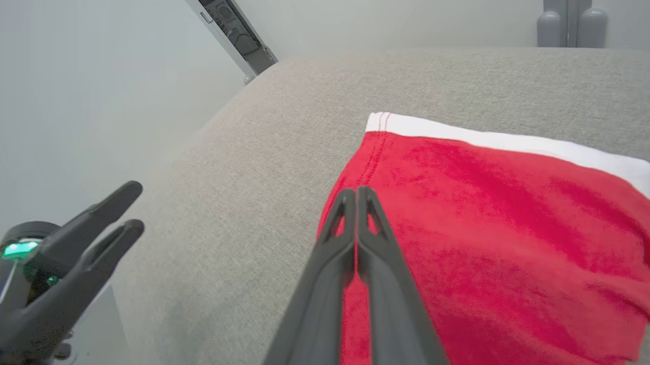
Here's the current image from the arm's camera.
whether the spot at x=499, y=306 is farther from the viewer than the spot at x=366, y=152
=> No
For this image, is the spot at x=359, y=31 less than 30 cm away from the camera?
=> No
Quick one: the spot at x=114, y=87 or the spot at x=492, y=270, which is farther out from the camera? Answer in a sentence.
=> The spot at x=114, y=87 is further away.
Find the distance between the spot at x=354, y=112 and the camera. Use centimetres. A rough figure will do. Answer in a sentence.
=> It's 35 cm away.
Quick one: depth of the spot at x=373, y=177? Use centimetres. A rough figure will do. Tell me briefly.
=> Roughly 19 cm from the viewpoint.
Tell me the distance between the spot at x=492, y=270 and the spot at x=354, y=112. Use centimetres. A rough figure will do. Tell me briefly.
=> Around 25 cm.
